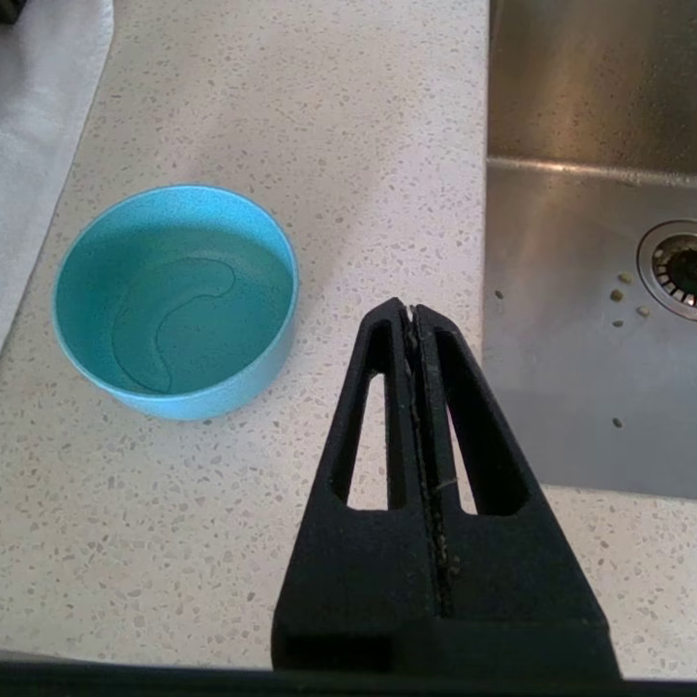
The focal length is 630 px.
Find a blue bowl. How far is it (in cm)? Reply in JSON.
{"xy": [177, 282], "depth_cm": 33.7}
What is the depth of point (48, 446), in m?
0.313
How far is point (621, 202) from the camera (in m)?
0.669
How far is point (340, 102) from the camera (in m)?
0.411
